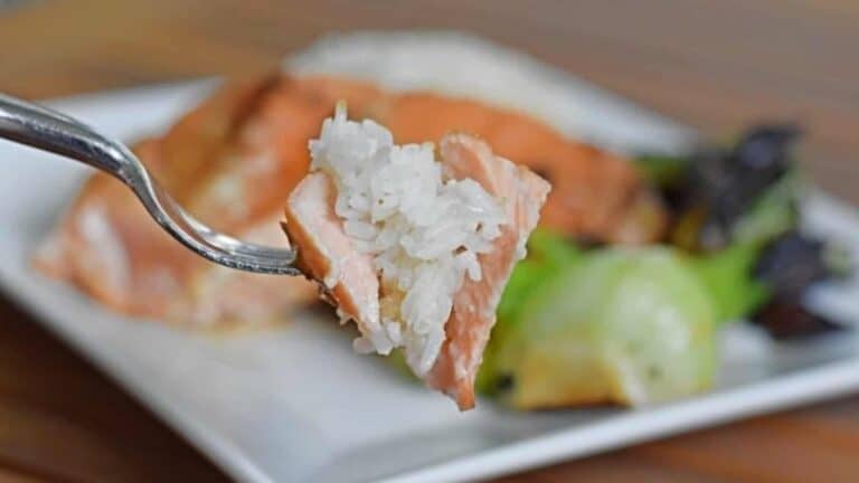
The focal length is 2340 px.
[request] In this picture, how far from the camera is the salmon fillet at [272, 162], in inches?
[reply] Around 22.6 inches.
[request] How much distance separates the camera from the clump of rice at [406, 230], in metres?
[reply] The depth is 0.408 metres.
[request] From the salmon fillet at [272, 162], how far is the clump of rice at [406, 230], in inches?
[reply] Estimated: 6.7 inches.
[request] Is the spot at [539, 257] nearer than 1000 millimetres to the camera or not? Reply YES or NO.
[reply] YES.
